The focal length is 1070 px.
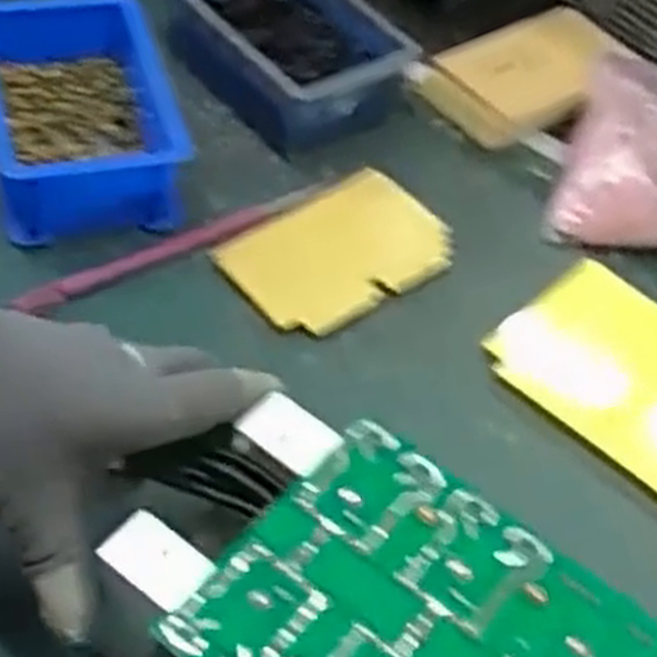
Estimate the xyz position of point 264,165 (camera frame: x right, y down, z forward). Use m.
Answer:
(-0.038, -0.095, 0.634)

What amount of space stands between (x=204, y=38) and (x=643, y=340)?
836 mm

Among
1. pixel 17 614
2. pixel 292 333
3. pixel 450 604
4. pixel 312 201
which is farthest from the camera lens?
pixel 312 201

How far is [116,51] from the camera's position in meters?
0.650

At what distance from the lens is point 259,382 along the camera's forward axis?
43.2cm

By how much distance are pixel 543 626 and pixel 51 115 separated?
0.420 meters

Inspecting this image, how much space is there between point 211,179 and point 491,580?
334 millimetres

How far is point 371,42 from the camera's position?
0.665 metres

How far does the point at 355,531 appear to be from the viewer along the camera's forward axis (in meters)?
0.387

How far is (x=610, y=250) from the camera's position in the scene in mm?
630

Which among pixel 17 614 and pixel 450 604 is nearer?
pixel 450 604

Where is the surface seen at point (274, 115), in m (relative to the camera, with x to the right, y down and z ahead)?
(-0.032, -0.125, 0.636)

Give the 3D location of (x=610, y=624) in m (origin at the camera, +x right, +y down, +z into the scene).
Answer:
(0.098, 0.104, 0.378)

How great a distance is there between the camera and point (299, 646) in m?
0.351

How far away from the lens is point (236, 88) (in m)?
0.657

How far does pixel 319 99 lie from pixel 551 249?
6.21 inches

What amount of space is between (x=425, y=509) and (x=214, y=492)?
0.276ft

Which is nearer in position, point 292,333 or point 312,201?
point 292,333

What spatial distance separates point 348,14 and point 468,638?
0.440 m

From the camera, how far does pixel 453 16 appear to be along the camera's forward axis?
754 mm

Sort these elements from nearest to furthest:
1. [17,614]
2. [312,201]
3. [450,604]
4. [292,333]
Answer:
[450,604], [17,614], [292,333], [312,201]

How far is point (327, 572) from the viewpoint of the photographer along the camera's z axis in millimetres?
373
